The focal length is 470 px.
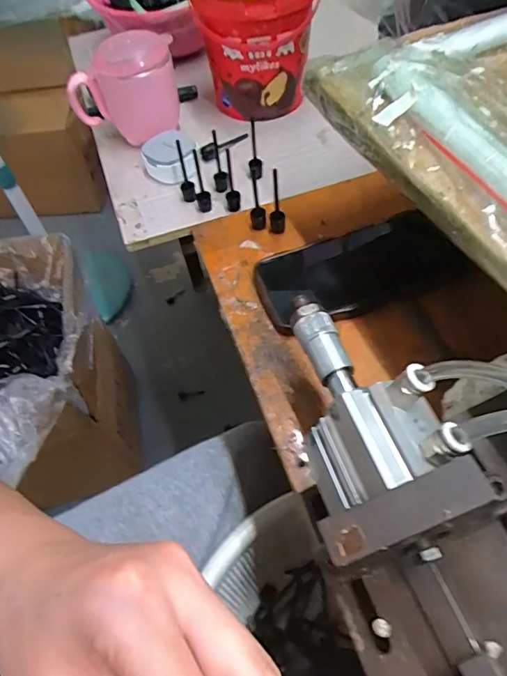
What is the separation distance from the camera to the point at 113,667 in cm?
13.6

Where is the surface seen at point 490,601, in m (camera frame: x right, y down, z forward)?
(0.113, 0.125, 0.225)

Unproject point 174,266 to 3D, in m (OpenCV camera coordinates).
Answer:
(-0.235, -0.212, 1.406)

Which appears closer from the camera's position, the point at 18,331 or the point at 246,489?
the point at 246,489

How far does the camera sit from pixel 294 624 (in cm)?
50.3

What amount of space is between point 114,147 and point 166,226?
0.158 metres

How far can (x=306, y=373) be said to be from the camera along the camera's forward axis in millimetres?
347

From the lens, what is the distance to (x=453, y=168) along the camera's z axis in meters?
0.254

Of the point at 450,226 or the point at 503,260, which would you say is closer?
the point at 503,260

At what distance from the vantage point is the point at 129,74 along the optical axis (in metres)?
0.457

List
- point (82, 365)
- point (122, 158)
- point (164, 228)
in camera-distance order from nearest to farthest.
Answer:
point (164, 228), point (122, 158), point (82, 365)

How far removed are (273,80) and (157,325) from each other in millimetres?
869

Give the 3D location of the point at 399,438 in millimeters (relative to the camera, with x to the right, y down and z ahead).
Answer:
(69, 48, 224)

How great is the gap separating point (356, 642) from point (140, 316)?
1157mm

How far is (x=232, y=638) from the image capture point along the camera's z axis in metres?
0.148

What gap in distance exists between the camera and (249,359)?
36.1 cm

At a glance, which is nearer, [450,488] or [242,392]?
[450,488]

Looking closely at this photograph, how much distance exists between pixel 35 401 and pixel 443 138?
59.5 centimetres

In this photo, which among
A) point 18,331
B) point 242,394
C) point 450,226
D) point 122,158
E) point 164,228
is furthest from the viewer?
point 242,394

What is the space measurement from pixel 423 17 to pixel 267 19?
141 millimetres

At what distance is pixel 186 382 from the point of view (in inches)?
46.41

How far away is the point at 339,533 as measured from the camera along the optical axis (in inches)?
7.80

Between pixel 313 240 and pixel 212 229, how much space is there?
0.099m
